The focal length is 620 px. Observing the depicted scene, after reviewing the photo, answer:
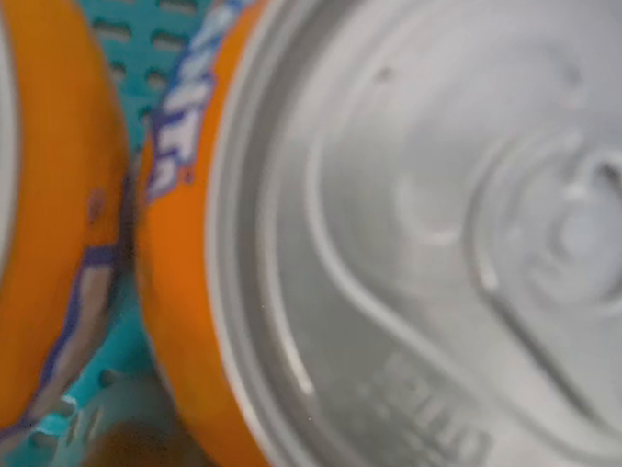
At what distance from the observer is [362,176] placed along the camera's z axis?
0.168ft

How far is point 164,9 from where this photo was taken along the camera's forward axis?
0.156 metres

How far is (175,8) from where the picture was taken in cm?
15.7

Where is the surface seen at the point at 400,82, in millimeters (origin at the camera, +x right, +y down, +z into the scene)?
(6, -11, 52)

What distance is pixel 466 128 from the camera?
0.170ft

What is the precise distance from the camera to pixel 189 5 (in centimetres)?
15.9

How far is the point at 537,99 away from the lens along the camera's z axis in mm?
52

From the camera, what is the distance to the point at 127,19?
15.2 centimetres

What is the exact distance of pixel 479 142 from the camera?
0.051 m

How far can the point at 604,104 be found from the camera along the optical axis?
0.053m
